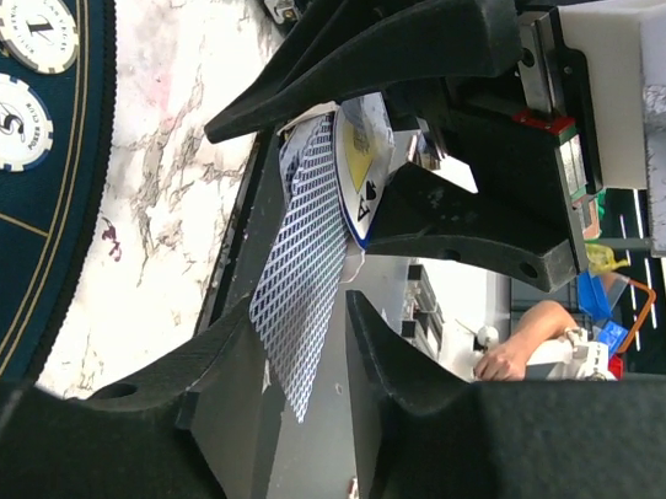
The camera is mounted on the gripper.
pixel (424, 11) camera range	125 mm
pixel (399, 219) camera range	205 mm
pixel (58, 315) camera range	222 mm
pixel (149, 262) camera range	284 mm
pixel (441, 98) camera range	179 mm
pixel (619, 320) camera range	2436 mm
